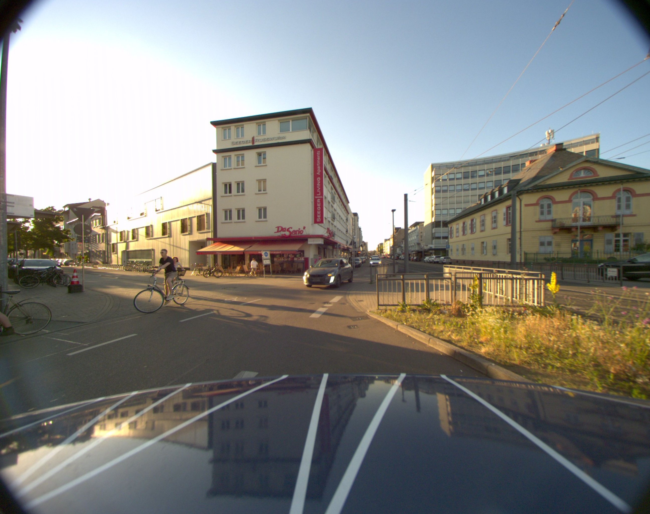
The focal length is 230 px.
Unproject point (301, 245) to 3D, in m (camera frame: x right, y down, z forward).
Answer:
(-2.23, -1.28, 20.72)

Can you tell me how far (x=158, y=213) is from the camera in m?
32.5

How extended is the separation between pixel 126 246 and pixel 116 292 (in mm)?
37507

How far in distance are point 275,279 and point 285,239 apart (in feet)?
20.9

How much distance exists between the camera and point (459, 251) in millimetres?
45263

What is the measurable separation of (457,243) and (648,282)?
34740mm

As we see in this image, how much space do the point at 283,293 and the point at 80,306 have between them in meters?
7.29

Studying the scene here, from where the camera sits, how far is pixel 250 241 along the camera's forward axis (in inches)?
926

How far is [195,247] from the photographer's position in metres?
28.5

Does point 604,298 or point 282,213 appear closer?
point 604,298

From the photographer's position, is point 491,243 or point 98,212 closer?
point 491,243

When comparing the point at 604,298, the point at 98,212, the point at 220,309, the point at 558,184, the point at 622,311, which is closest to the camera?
the point at 622,311

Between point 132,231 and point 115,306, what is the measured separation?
3954cm

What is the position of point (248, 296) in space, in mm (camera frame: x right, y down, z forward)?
(-3324, 1571, 9775)

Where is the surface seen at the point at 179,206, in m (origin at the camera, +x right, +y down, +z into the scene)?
(-18.29, -6.53, 28.37)

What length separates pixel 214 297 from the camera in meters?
9.61

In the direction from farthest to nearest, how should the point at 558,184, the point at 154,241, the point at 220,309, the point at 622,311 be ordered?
1. the point at 154,241
2. the point at 558,184
3. the point at 220,309
4. the point at 622,311

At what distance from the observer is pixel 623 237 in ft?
84.7

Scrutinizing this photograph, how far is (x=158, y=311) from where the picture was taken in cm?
731

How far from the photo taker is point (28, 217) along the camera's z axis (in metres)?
5.55

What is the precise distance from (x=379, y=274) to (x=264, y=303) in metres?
7.23

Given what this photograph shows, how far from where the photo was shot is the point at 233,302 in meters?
8.56

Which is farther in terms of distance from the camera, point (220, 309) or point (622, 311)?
point (220, 309)
